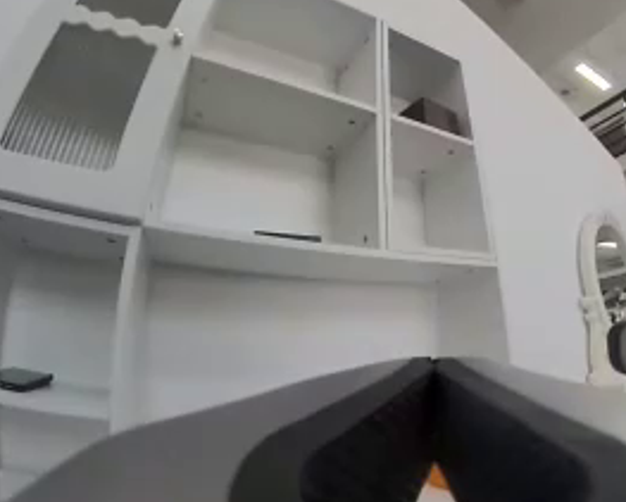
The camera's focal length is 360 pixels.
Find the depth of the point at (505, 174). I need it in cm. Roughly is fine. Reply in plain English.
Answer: It's about 119 cm away.
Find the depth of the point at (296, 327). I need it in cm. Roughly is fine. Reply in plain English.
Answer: It's about 78 cm away.
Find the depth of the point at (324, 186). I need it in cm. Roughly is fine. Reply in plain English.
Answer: It's about 89 cm away.
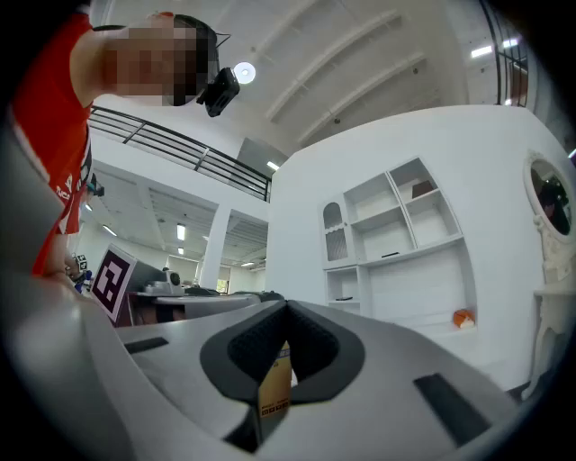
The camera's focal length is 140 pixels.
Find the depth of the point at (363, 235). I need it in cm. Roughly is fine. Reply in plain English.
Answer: It's about 111 cm away.
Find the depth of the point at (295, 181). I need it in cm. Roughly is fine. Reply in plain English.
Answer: It's about 217 cm away.
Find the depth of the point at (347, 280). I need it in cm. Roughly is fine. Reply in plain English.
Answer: It's about 108 cm away.
